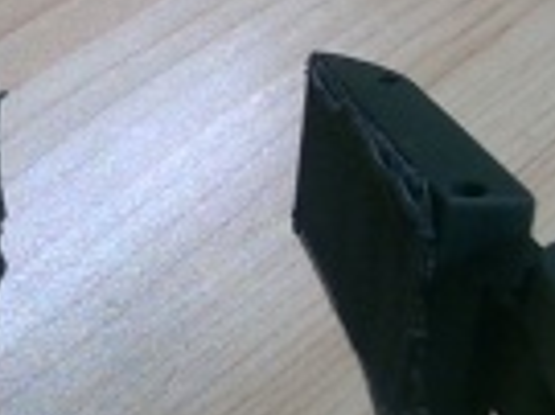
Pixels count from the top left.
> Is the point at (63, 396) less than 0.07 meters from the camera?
No
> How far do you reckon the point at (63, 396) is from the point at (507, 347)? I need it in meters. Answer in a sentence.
distance from the point at (63, 396) to the point at (507, 347) is roughly 0.086 meters
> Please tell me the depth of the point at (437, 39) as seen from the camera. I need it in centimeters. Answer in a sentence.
In this image, the depth of the point at (437, 39) is roughly 21.8 centimeters.
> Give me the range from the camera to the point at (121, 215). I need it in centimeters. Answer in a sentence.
Along the camera's viewing axis, the point at (121, 215) is 16.8 centimeters out.
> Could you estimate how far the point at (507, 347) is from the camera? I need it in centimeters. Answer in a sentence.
The distance between the lens and the point at (507, 347) is 8.6 centimeters.
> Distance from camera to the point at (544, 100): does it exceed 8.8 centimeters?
Yes
